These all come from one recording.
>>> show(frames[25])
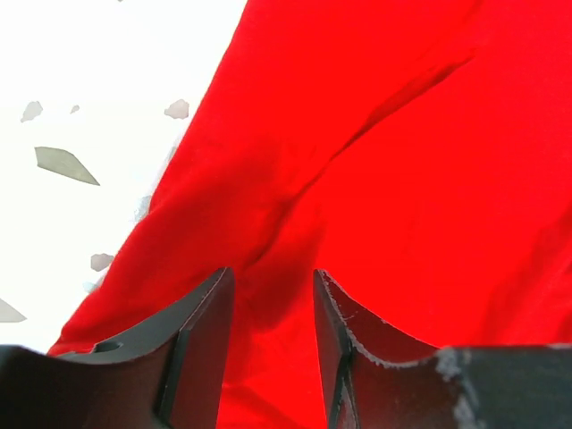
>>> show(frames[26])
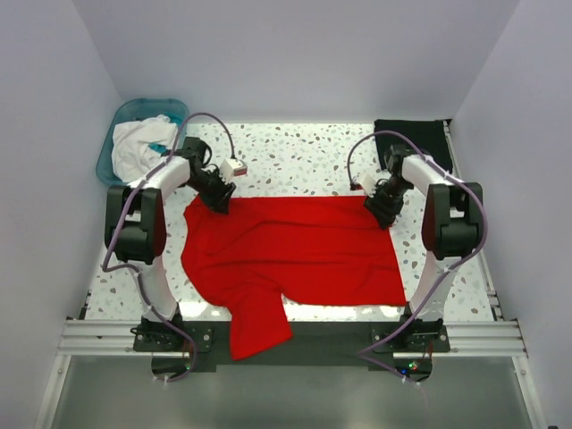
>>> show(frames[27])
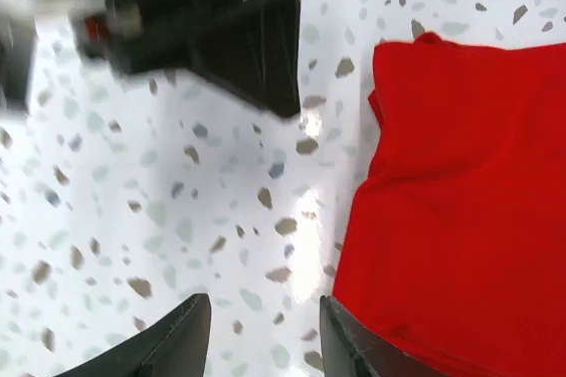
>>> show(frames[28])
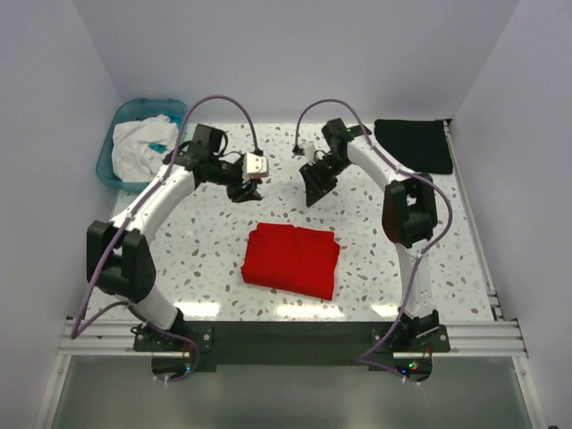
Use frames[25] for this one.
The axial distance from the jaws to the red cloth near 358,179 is 4.5 cm.
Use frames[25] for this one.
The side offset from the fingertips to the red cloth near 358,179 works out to 4.0 cm to the right.
